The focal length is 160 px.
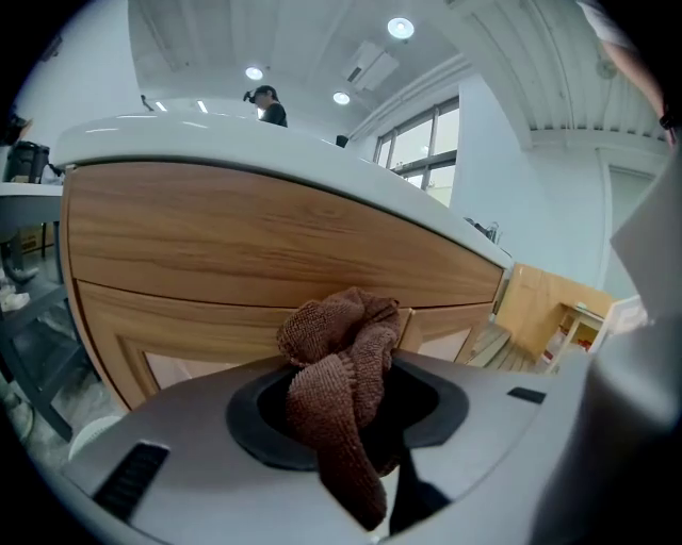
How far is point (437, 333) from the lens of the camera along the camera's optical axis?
0.178 meters

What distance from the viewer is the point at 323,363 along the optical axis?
7.0 cm

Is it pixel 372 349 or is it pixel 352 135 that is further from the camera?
pixel 352 135

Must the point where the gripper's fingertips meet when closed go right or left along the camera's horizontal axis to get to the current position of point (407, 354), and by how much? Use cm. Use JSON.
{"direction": "right", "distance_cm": 2.8}

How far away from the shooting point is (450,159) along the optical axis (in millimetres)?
2382

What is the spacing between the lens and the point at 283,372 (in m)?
0.070

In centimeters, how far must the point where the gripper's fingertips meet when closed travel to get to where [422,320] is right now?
8.5

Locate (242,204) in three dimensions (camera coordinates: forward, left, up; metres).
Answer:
(0.066, 0.047, 0.032)

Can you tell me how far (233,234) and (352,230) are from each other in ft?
0.207

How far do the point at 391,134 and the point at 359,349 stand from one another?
5.911 meters

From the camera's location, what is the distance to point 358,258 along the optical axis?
10.0 cm

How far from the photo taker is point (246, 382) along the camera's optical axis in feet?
0.188

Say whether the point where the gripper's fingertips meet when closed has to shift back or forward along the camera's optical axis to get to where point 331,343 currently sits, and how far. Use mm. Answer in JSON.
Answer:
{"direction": "back", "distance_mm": 29}

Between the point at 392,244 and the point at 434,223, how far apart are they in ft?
0.152

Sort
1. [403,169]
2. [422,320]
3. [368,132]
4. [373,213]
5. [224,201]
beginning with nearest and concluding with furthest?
[224,201] → [373,213] → [422,320] → [403,169] → [368,132]

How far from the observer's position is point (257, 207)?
6.9 centimetres

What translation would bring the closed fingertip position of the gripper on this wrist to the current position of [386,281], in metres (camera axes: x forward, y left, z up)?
(0.005, -0.024, 0.046)

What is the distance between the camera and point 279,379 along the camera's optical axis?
64 millimetres

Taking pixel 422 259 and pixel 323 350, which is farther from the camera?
pixel 422 259

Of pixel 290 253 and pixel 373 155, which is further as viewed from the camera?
pixel 373 155

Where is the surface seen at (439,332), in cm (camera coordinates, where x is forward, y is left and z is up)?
(18.0, -12.4, -7.8)

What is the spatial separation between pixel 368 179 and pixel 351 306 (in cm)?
7.6

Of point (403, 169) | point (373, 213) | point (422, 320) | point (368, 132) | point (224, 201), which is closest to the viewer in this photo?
point (224, 201)

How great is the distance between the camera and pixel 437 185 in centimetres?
275.5

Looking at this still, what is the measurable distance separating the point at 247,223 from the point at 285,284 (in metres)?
0.038

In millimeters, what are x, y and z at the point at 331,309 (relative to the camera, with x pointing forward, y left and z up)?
(88, 6, -21)

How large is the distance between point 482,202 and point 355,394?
2857mm
